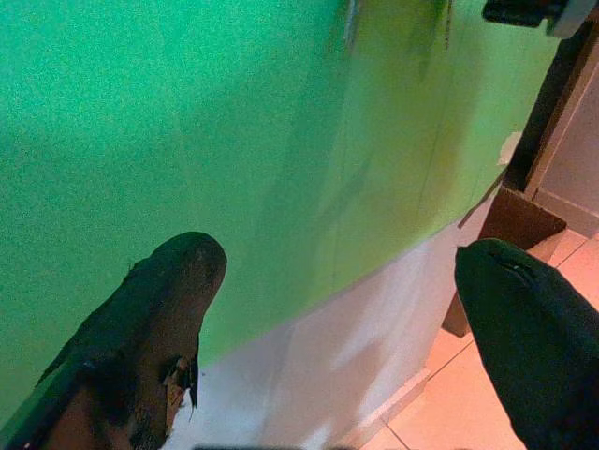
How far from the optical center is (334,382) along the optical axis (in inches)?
21.23

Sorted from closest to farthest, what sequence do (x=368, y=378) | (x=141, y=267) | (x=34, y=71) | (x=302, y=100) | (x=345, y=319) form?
1. (x=141, y=267)
2. (x=34, y=71)
3. (x=302, y=100)
4. (x=345, y=319)
5. (x=368, y=378)

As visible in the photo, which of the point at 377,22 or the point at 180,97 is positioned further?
the point at 377,22

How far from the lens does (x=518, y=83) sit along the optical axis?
0.399m

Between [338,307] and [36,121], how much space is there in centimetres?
32.5

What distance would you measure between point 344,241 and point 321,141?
0.115m

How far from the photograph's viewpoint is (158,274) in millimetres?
75

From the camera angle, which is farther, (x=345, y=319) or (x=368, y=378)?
(x=368, y=378)

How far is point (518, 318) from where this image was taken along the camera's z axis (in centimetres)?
7.4

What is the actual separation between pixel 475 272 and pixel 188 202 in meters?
0.168

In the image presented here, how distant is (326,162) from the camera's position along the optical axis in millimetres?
273

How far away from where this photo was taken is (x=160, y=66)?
16.8 cm

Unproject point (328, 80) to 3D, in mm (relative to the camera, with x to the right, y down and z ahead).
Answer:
(16, -89, 234)

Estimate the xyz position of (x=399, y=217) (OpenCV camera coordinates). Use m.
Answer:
(0.097, -0.007, 0.385)

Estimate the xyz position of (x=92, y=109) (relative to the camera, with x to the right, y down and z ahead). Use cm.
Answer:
(-8.9, -4.9, 16.0)

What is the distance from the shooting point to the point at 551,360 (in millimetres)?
66

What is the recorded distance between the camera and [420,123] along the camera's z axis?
31.9cm

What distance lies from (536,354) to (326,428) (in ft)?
2.188

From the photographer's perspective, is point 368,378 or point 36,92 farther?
point 368,378

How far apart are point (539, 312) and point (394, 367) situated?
708mm

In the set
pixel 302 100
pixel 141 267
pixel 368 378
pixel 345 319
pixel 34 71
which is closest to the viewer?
pixel 141 267

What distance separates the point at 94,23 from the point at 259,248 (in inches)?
6.74

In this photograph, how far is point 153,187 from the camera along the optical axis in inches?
7.85
